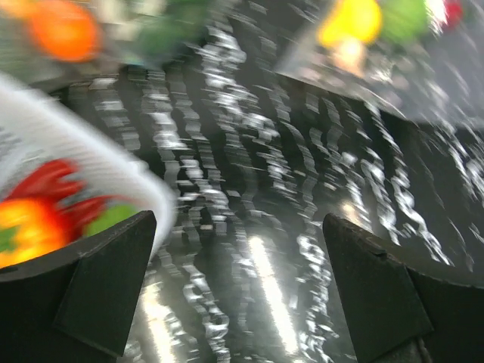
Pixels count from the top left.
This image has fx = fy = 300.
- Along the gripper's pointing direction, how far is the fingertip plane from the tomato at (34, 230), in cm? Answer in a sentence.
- Along where the gripper points, the separation between its tips and the tomato at (34, 230) is 6.7 cm.
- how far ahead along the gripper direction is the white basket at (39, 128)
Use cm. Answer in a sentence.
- Ignoring sideways offset, the white basket at (39, 128) is ahead of the fingertips along the tool axis by 18.6 cm.
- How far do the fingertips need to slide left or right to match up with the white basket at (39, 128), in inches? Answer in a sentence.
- The lateral offset of the white basket at (39, 128) from the gripper fingertips is 9.3 in to the left.
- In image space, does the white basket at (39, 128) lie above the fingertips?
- Yes.
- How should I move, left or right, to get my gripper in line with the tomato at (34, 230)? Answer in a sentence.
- With the gripper as reference, the tomato at (34, 230) sits to the left.
